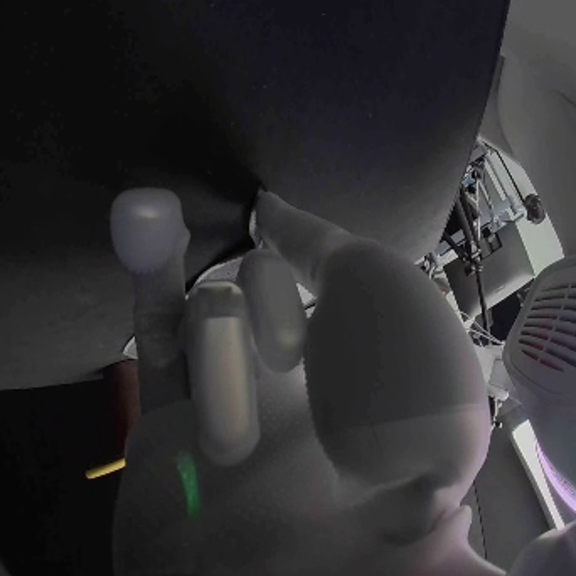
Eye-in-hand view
Relative to the camera, the surface at 474,287 sits at a depth of 106.4 cm.
The vector from the surface at 292,103 to the surface at 354,66 has a length of 2.6 cm.
The surface at 369,197 lies at a distance from the surface at 196,223 of about 12.4 cm.
The distance between the lens and the surface at 354,66 is 6.4 cm.
The depth of the surface at 196,223 exceeds that of the surface at 374,96 by 3.2 cm.
The surface at 464,137 and the surface at 374,96 sit about 10.8 cm from each other.
